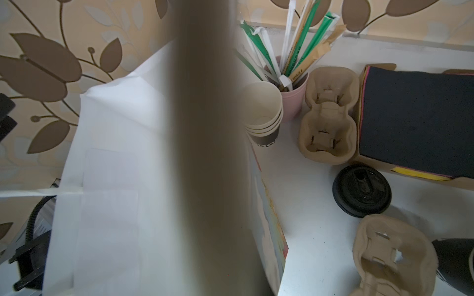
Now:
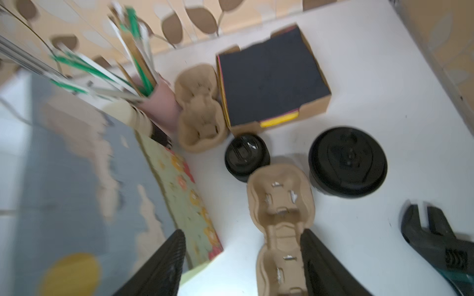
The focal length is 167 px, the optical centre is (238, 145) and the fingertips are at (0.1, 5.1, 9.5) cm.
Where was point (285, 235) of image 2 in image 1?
[387, 294]
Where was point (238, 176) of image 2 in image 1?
[346, 205]
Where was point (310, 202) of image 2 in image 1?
[430, 282]
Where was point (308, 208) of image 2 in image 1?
[425, 285]
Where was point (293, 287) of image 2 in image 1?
out of view
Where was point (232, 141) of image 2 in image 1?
[350, 167]
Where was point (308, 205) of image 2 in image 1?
[427, 283]
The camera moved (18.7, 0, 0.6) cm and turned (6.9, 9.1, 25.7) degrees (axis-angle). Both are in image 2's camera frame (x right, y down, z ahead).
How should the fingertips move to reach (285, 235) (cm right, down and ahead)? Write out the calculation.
In image 1: (387, 294)
Lens distortion: small
Without the rotation = (387, 294) rotated by (-6.9, -9.1, -25.7) degrees = (404, 235)
Parallax in x = 404 − 285 = 119 px
Pixels from centre = 404 − 238 = 166 px
Depth = (focal length × move right − pixels from centre × move ahead) / parallax = (167 × 18.7 − 166 × 0.6) / 119 = (3122.9 − 99.6) / 119 = 3023.3 / 119 = 25.4 cm
Right of the camera ≈ 7.1 cm
Down from the camera ≈ 12.7 cm
From the fingertips = (right, down, depth) − fingertips = (7.1, 12.7, 25.4) − (0.1, 5.1, 9.5) = (7.0, 7.6, 15.9) cm
Would the fingertips close on that exact spot? no
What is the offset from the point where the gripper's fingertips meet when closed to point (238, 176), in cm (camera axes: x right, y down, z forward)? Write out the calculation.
In image 1: (346, 205)
Lens distortion: small
Without the rotation = (346, 205) rotated by (-6.9, -9.1, -25.7) degrees = (333, 176)
Parallax in x = 333 − 238 = 95 px
Pixels from centre = 333 − 238 = 95 px
Depth = (focal length × move right − pixels from centre × move ahead) / parallax = (167 × 18.7 − 95 × 0.6) / 95 = (3122.9 − 57) / 95 = 3065.9 / 95 = 32.3 cm
Right of the camera ≈ 0.0 cm
Down from the camera ≈ 5.5 cm
From the fingertips = (right, down, depth) − fingertips = (0.0, 5.5, 32.3) − (0.1, 5.1, 9.5) = (-0.1, 0.4, 22.8) cm
Would the fingertips close on that exact spot? no
